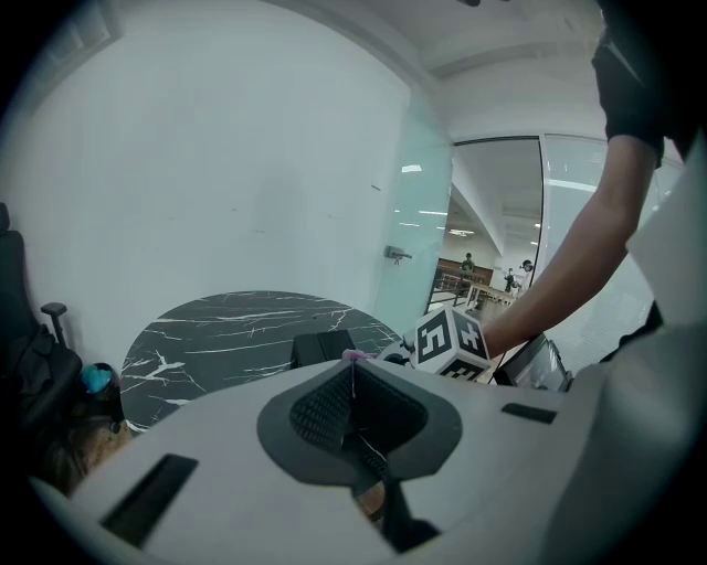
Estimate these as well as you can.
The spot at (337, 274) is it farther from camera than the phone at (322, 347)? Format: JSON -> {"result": true}
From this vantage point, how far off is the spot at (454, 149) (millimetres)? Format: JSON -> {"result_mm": 1366}
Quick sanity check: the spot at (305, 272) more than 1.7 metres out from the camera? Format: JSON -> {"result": false}
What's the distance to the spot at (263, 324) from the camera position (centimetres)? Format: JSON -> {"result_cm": 47}
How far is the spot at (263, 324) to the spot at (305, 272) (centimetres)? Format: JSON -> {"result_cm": 43}
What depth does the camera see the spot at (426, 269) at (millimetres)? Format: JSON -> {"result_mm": 1506}
